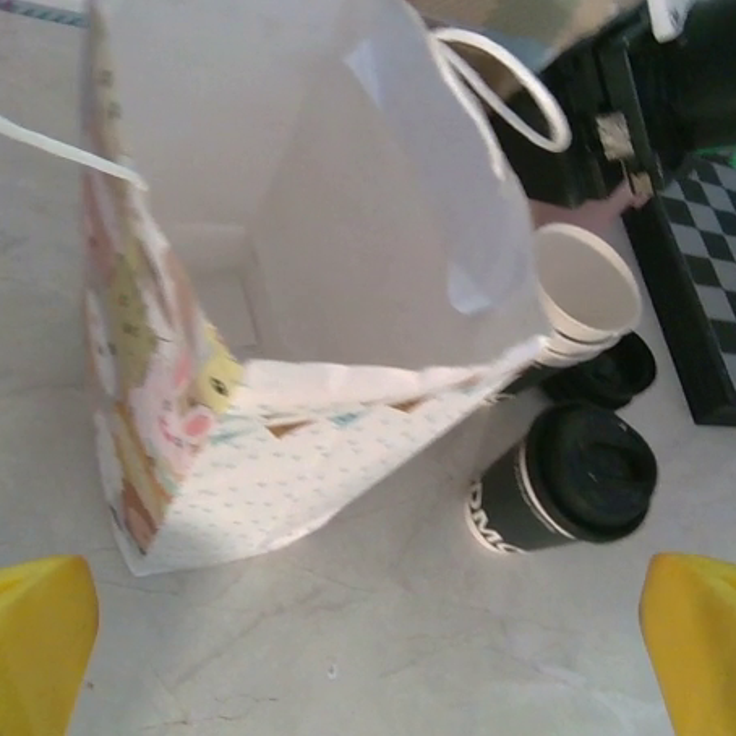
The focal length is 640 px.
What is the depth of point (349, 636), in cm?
39.8
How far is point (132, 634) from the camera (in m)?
0.355
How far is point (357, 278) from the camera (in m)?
0.352
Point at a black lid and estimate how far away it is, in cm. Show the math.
Pixel: (590, 464)
Endpoints: (540, 419), (641, 520)
Span in pixels = √((641 − 540)² + (520 − 419)²) = 143 px
Actual span ≈ 8.3 cm
Depth = focal length × actual span ÷ span in pixels = 640 × 8.3 ÷ 143 = 37.1 cm
